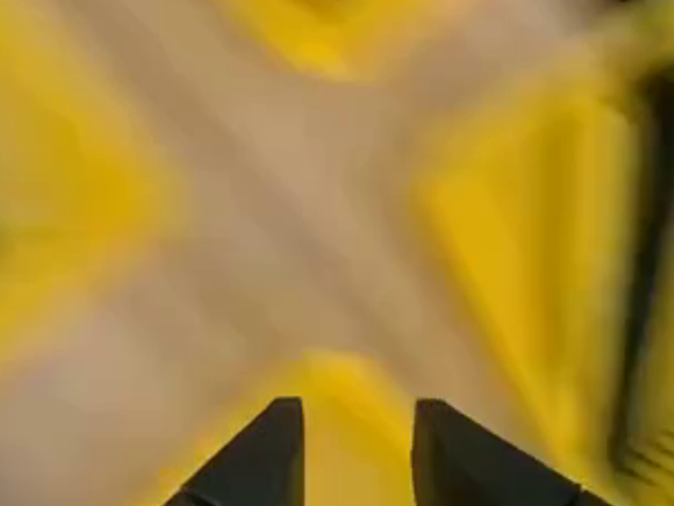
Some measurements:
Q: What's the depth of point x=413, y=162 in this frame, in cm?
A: 23 centimeters
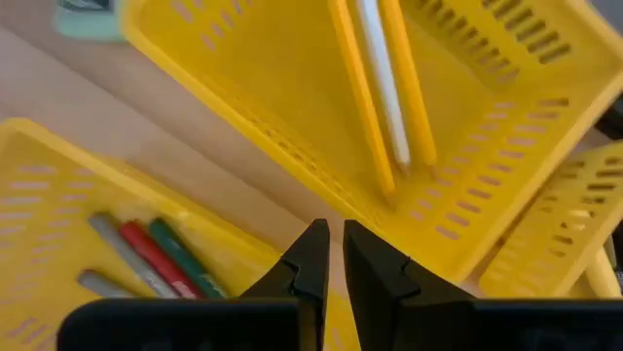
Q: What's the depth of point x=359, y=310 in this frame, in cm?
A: 9 centimeters
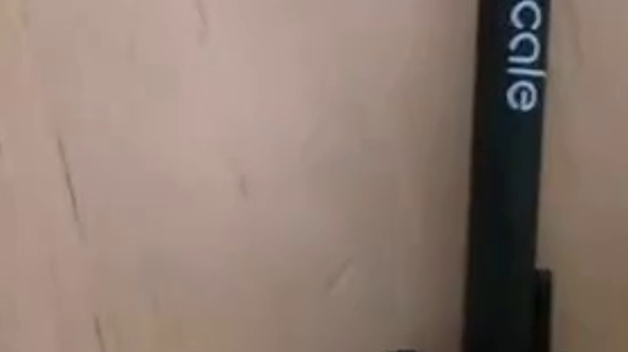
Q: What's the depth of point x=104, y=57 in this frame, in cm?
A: 11 centimeters
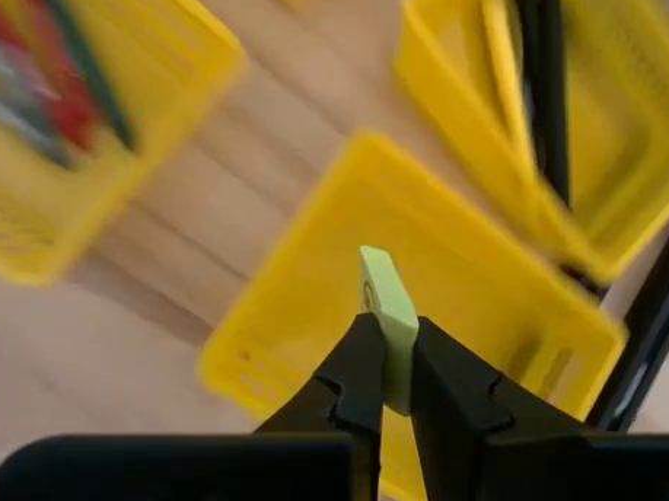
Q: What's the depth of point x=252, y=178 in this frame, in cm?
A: 23 centimeters
